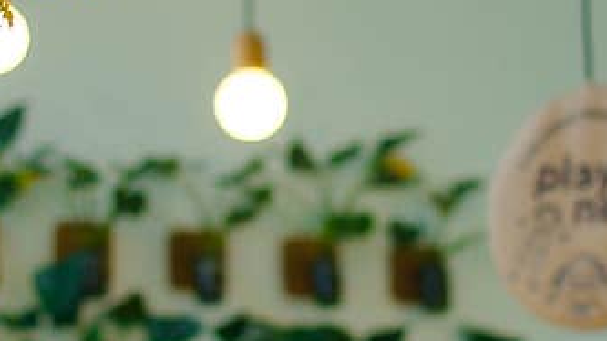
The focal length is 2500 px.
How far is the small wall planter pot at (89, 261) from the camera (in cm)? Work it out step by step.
Endpoints: (85, 220), (85, 297)
Actual size ≈ 22.1 cm
Size in the image = 297 − 220 = 77 px
Depth = focal length × actual size ÷ size in the image = 2500 × 22.1 ÷ 77 = 717.5 cm
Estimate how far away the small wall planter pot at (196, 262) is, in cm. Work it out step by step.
Endpoints: (206, 229), (206, 303)
Actual size ≈ 21.7 cm
Size in the image = 303 − 229 = 74 px
Depth = focal length × actual size ÷ size in the image = 2500 × 21.7 ÷ 74 = 733.1 cm
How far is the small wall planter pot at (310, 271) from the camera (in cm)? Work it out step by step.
Endpoints: (312, 236), (312, 304)
Actual size ≈ 20.5 cm
Size in the image = 304 − 236 = 68 px
Depth = focal length × actual size ÷ size in the image = 2500 × 20.5 ÷ 68 = 753.7 cm
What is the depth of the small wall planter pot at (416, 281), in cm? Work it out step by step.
Endpoints: (420, 243), (420, 308)
Actual size ≈ 20.0 cm
Size in the image = 308 − 243 = 65 px
Depth = focal length × actual size ÷ size in the image = 2500 × 20.0 ÷ 65 = 769.2 cm
